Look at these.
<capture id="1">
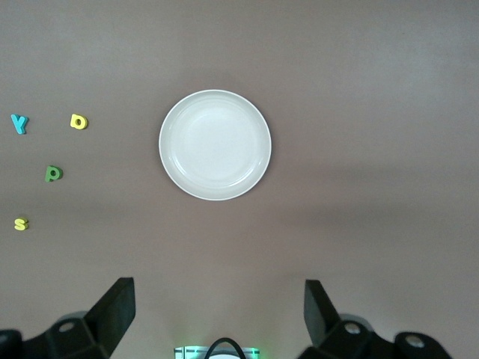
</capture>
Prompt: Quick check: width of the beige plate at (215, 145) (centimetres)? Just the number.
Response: 20

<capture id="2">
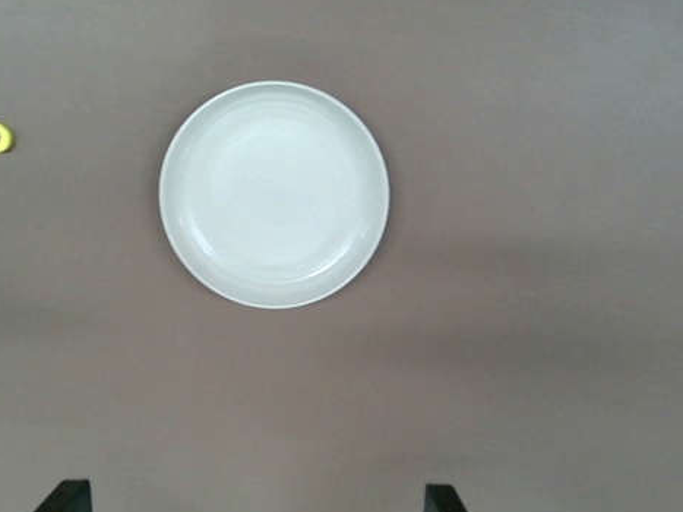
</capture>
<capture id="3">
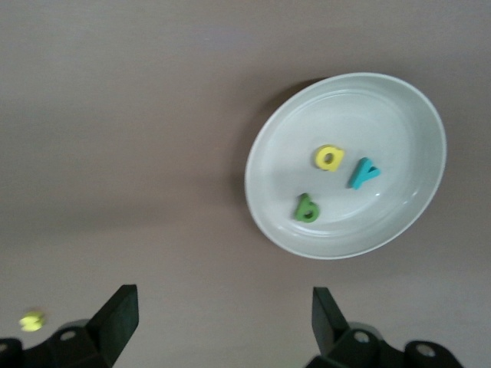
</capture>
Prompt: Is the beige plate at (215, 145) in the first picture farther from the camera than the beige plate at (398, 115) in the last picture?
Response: yes

